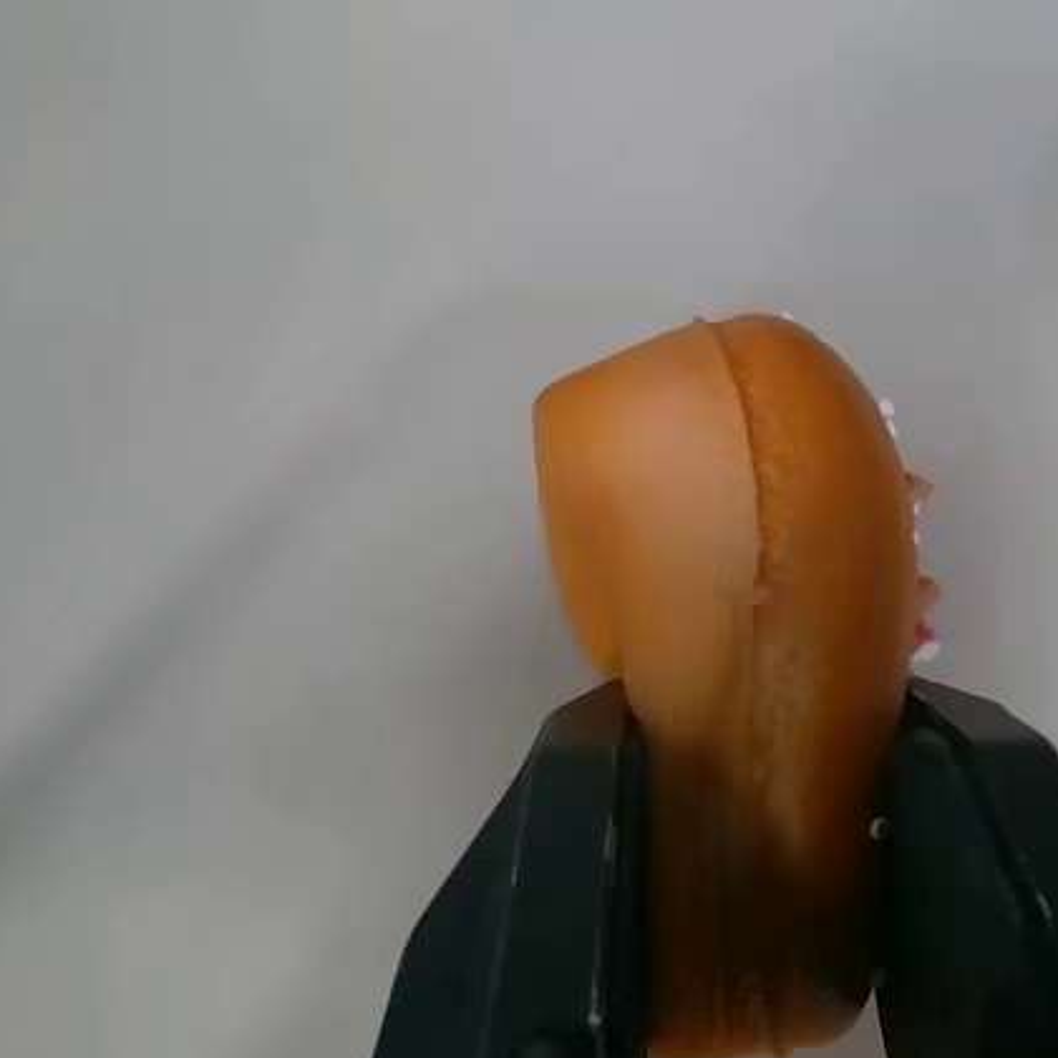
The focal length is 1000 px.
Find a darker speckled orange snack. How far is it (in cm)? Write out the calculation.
Pixel: (736, 505)
Edges: (691, 324), (840, 1034)
Apparent size = sqrt((840 - 691)^2 + (1034 - 324)^2) = 725 px
Physical size ≈ 6.2 cm
Distance = focal length * physical size / apparent size = 1000 * 6.2 / 725 = 8.6 cm
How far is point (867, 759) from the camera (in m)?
0.076
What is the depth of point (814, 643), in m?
0.076
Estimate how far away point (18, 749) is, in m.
0.119
